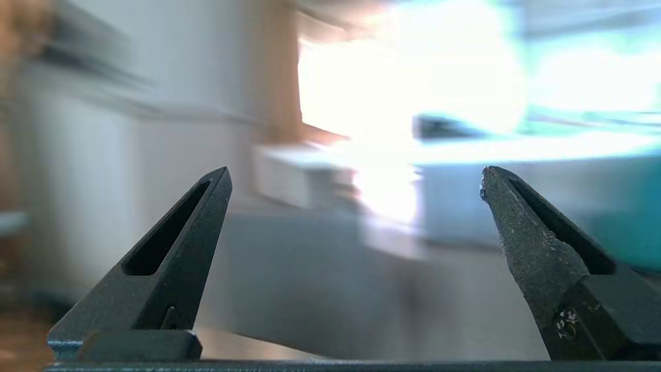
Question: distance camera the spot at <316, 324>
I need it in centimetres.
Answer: 55.0 cm

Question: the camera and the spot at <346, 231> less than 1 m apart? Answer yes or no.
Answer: yes

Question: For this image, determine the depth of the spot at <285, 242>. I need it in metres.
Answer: 0.551 m

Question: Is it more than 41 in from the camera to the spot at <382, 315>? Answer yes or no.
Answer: no

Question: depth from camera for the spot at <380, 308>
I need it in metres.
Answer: 0.493 m

